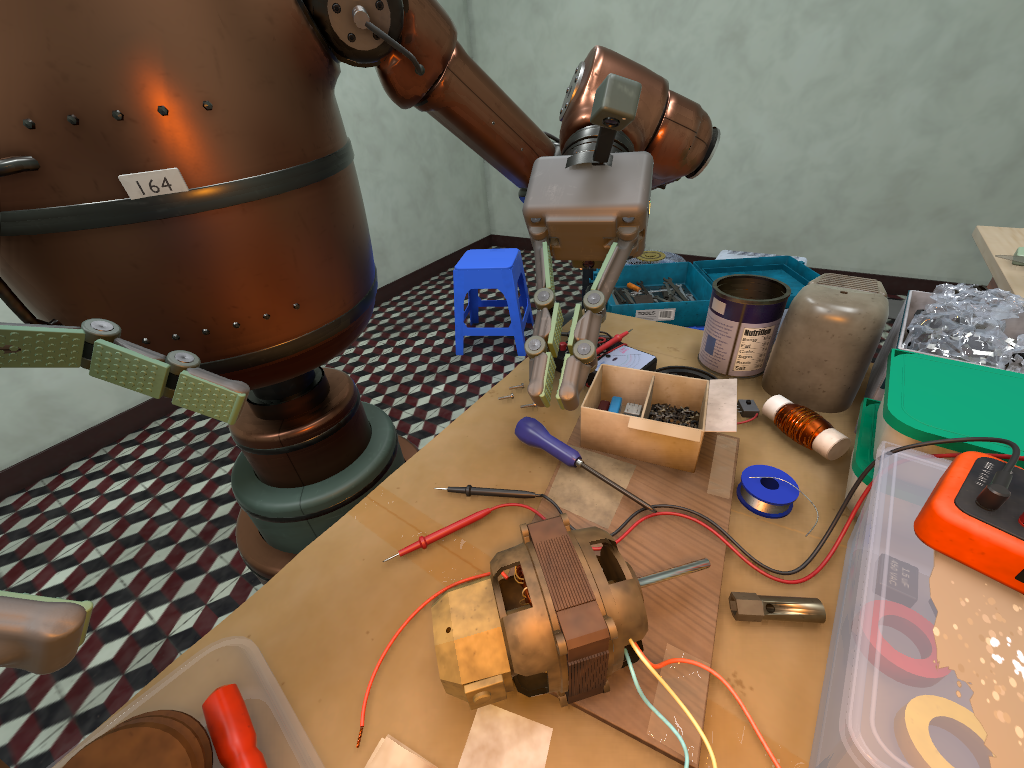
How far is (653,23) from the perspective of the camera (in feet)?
7.655

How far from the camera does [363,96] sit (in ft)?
7.760

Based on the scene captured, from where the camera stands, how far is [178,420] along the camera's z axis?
190.6cm

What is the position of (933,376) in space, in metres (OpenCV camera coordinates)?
(0.401, -0.007, 0.398)

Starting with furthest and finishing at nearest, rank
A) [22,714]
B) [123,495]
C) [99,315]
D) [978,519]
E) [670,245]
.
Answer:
[670,245] > [123,495] > [22,714] > [99,315] > [978,519]

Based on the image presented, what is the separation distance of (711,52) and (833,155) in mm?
855

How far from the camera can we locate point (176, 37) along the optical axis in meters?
0.331

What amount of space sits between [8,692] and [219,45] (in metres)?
1.583

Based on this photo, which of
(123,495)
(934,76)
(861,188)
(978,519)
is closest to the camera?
(978,519)

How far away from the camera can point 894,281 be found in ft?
7.659

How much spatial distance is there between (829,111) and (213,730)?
10.071ft

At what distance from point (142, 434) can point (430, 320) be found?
147.0 cm

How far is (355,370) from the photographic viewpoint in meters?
2.145

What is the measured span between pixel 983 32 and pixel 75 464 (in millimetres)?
4185

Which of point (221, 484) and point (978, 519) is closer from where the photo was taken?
point (978, 519)

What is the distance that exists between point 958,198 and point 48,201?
125.04 inches

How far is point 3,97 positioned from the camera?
1.015ft

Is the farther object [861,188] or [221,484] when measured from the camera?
[861,188]

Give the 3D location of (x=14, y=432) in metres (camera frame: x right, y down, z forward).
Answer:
(-1.859, 0.181, 1.563)

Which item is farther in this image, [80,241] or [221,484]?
[221,484]

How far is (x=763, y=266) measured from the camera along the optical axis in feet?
4.983

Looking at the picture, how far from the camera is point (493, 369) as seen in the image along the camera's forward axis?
2.050 metres

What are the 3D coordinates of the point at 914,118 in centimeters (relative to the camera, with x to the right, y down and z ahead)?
(191.7, -126.5, 199.2)
